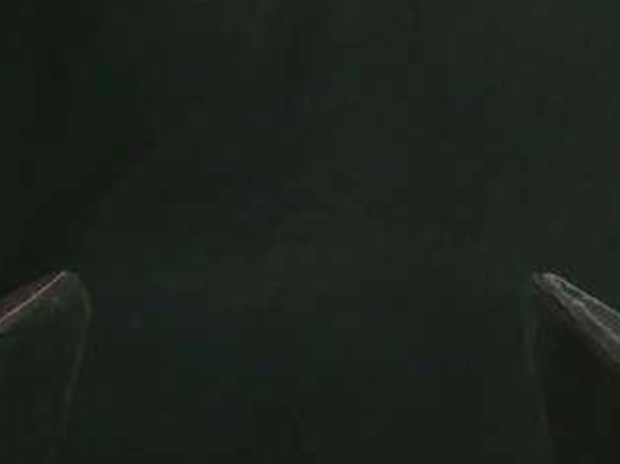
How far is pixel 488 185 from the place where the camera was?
33.5 cm

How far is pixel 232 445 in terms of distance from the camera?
320 millimetres

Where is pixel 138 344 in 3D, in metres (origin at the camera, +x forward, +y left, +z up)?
(0.315, 0.069, -0.045)

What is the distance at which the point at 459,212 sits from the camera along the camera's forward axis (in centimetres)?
33.3

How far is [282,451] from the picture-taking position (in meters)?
0.32

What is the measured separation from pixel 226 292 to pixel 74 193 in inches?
2.90

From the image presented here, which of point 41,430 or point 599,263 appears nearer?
point 41,430

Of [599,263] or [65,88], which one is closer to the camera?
[65,88]

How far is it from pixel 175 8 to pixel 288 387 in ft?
0.55

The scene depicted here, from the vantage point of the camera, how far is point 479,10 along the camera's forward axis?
1.099 ft

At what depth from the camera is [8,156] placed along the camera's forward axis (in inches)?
12.09

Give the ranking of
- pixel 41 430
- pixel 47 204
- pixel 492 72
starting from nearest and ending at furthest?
pixel 41 430 < pixel 47 204 < pixel 492 72

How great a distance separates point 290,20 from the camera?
323 millimetres

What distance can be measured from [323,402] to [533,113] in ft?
0.52

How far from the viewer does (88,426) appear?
31.2cm

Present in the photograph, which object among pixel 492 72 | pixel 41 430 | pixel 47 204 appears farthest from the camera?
pixel 492 72

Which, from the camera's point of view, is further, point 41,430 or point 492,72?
point 492,72

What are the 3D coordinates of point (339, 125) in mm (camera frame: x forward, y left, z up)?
(327, -13, 47)

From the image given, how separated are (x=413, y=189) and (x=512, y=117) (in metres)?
0.06

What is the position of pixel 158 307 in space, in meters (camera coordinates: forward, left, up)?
(0.316, 0.061, -0.030)

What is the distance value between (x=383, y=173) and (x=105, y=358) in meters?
0.14

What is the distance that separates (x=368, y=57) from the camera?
0.33 metres

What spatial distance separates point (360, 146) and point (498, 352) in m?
0.11
